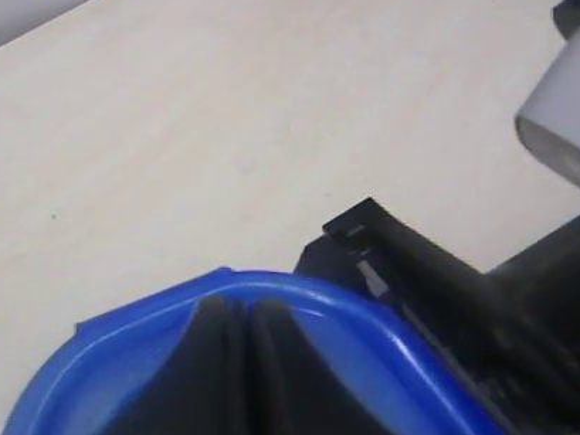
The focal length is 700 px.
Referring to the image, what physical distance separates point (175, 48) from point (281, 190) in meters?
0.171

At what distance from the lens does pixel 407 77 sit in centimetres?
51.4

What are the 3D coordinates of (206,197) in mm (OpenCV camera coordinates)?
(-48, -11, 400)

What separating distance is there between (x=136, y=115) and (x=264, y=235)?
134 mm

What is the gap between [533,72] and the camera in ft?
1.751

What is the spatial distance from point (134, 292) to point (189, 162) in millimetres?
107

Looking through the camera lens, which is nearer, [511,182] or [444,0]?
[511,182]

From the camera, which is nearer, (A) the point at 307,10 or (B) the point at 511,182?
(B) the point at 511,182

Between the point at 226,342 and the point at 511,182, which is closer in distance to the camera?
the point at 226,342

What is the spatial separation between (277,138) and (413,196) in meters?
0.095

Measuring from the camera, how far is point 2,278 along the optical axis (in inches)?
13.50

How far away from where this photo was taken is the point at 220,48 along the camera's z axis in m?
0.521

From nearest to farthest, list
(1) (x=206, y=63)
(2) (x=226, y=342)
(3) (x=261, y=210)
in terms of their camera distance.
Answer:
(2) (x=226, y=342), (3) (x=261, y=210), (1) (x=206, y=63)

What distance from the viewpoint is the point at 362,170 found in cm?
43.2

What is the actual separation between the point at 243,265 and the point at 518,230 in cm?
16.0

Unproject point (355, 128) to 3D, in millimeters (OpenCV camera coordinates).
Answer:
(43, -59, 464)

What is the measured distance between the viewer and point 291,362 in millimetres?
94

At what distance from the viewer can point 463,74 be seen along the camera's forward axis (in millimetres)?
525

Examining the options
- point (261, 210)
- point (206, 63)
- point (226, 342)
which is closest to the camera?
point (226, 342)

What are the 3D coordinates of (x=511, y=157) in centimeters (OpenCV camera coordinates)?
(14.1, -3.8, 45.5)

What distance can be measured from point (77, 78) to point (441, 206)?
259mm

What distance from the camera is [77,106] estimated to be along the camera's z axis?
45.2 centimetres

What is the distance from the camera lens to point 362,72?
0.514 m
